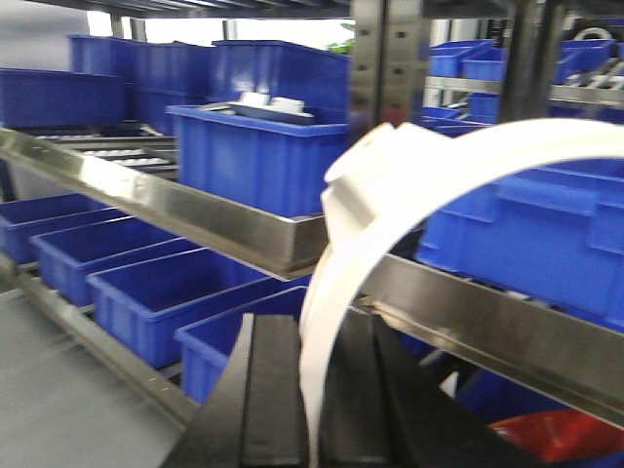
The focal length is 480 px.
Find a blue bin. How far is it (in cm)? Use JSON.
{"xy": [37, 97], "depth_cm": 139.1}
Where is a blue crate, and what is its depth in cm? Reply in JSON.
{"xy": [265, 165], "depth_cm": 79.8}
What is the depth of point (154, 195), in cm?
92.6
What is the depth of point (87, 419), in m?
1.801
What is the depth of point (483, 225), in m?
0.629
